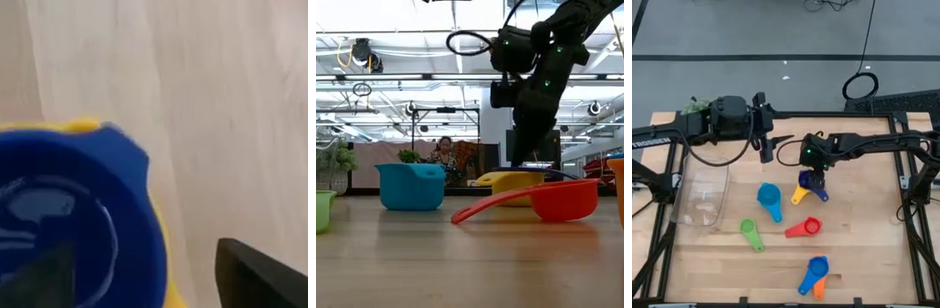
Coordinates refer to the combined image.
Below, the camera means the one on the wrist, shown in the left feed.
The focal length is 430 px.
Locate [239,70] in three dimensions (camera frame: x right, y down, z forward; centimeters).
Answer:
(3.2, -3.2, 17.3)

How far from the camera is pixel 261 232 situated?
0.166m

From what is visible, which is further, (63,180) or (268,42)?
(268,42)

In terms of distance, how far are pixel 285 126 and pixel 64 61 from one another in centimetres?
8.7

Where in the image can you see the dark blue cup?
(23,260)

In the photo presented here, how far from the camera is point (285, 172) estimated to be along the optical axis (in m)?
0.169

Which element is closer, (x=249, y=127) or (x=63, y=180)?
(x=63, y=180)

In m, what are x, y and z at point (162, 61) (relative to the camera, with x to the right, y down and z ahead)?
(0.003, -0.035, 0.170)

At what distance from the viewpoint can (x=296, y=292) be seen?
3.04 inches

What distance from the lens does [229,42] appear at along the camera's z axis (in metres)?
0.174

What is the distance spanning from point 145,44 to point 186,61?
0.017 m

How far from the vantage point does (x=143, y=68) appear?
17.0cm

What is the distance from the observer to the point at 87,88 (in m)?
0.167

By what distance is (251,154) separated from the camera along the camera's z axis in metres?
0.169

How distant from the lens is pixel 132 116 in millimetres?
167

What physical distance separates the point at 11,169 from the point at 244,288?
0.084 m

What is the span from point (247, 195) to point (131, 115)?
0.053 meters
